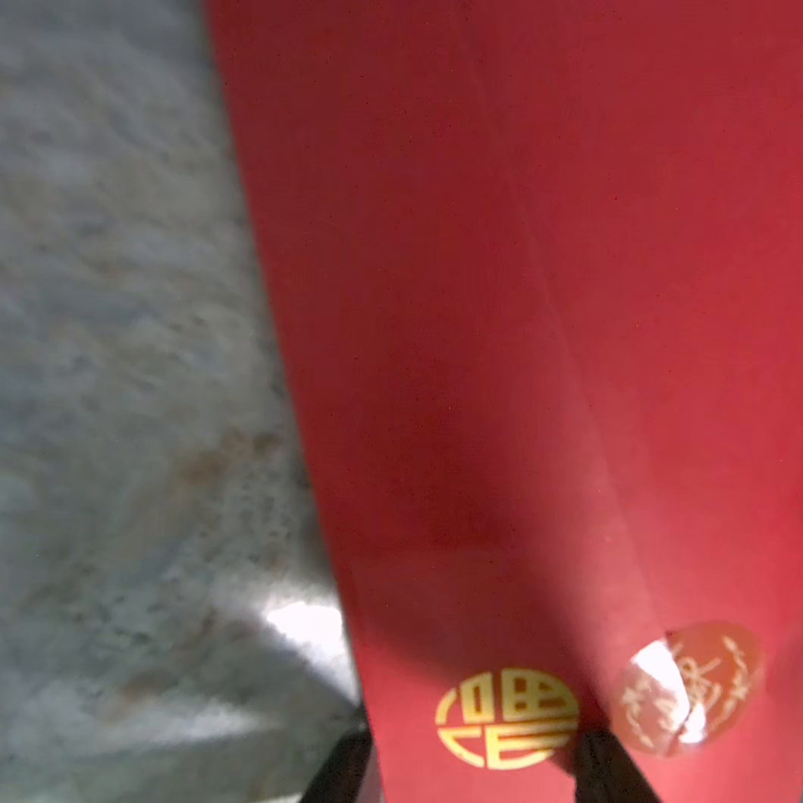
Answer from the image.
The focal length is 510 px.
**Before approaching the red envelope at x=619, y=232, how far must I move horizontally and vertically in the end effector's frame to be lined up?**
Right by 1.8 cm; up by 8.3 cm

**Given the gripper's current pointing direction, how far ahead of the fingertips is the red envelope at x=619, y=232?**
Around 0.7 cm

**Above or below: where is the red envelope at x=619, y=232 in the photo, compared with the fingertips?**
Above

